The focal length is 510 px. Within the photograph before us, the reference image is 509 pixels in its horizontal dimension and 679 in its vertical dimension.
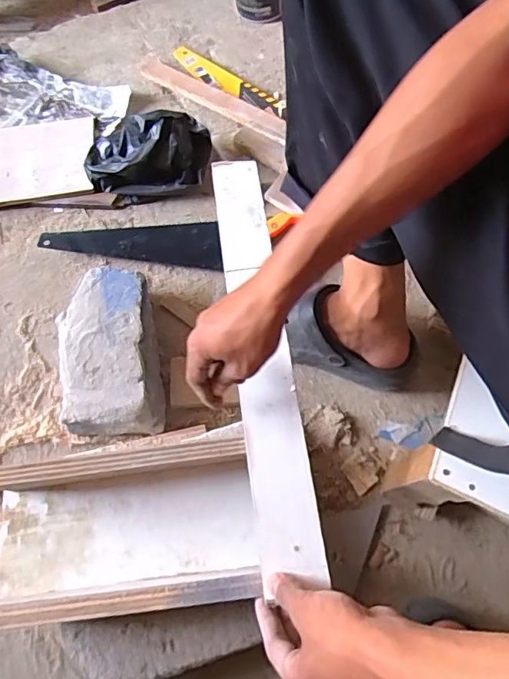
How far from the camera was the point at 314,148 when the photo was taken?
20.45 inches

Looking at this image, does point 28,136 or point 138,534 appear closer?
point 138,534

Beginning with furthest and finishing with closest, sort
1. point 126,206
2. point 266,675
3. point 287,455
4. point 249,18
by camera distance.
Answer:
point 249,18
point 126,206
point 266,675
point 287,455

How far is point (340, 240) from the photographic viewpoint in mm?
378

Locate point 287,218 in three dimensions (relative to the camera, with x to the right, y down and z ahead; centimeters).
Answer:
(5.1, -19.2, 77.2)

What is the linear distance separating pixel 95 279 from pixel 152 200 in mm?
196

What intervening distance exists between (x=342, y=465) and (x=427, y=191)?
401 millimetres

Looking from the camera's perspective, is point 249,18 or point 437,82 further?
point 249,18

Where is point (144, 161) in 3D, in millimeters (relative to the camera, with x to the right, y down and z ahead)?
(-170, -277, 742)

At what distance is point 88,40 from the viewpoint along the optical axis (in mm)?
917

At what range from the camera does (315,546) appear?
1.616 feet

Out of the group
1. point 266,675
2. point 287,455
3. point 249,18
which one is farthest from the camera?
point 249,18

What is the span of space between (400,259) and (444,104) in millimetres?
262

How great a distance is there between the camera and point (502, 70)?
300mm

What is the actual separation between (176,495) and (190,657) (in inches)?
5.51

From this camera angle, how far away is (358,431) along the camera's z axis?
2.243 ft

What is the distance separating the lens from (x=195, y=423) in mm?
673

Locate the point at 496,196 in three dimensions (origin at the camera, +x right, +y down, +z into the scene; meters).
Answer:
(0.185, -0.112, 0.387)

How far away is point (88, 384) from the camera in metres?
0.621

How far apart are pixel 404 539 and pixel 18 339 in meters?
0.555

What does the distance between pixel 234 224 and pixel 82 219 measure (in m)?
0.313

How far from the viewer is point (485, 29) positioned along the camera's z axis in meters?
0.294

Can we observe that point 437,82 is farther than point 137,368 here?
No
